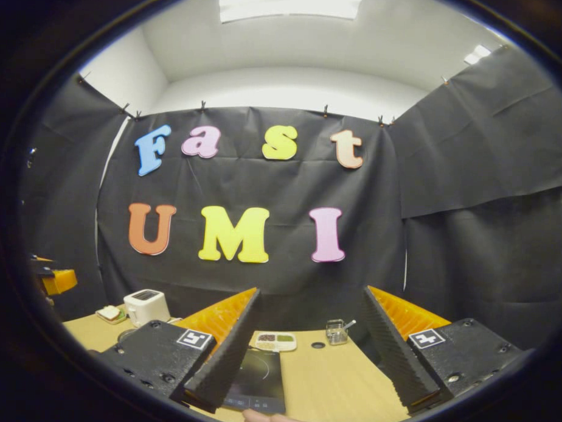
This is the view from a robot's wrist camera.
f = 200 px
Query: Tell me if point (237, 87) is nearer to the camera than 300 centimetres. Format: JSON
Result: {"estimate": true}
